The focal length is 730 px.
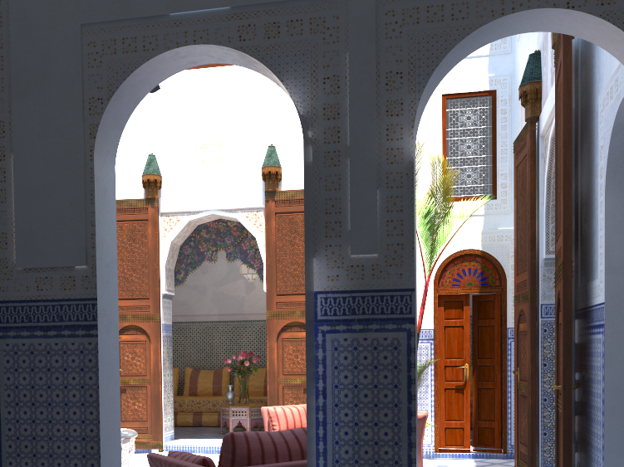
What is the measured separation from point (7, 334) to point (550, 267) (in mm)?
3594

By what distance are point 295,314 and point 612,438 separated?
4199 millimetres

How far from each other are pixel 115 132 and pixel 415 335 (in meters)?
1.15

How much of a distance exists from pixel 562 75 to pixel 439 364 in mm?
3738

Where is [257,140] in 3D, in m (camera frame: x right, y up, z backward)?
(-0.52, 0.87, -7.26)

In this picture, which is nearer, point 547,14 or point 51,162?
point 547,14

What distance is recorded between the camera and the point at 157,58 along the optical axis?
2302mm

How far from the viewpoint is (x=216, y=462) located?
6274mm

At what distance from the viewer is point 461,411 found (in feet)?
21.5

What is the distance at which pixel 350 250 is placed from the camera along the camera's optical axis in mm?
2248

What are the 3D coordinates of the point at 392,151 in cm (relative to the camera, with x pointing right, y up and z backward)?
(24, 24, -227)

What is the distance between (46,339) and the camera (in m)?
2.38

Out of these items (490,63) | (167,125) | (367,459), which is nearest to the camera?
(367,459)

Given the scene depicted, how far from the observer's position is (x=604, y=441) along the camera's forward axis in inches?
115

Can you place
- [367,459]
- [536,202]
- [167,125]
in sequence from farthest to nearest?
[167,125] > [536,202] > [367,459]

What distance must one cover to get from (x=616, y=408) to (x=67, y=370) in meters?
2.14

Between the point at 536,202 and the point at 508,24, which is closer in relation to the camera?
the point at 508,24

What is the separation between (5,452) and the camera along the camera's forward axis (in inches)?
92.5

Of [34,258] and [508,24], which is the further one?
[34,258]

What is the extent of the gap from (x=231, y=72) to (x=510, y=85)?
2.60 meters

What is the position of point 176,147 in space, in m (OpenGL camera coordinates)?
(-1.33, 0.83, -7.40)

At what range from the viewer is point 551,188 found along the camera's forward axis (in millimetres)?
4885

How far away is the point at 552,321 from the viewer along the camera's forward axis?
4.83 m
